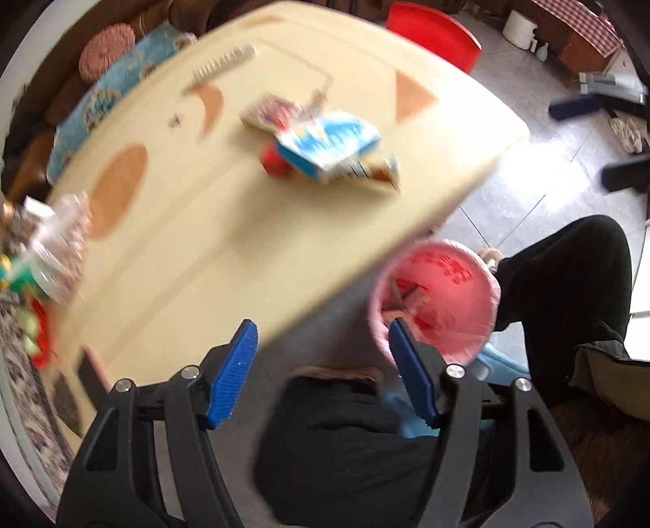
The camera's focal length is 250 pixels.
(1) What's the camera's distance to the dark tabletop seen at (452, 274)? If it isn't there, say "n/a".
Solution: n/a
